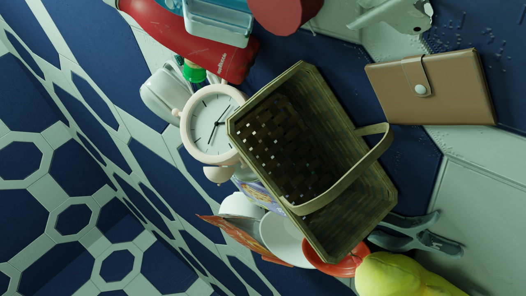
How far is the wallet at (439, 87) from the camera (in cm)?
39.7
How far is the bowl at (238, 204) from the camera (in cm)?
92.1
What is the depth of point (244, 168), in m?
0.63
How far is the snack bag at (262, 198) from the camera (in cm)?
70.5
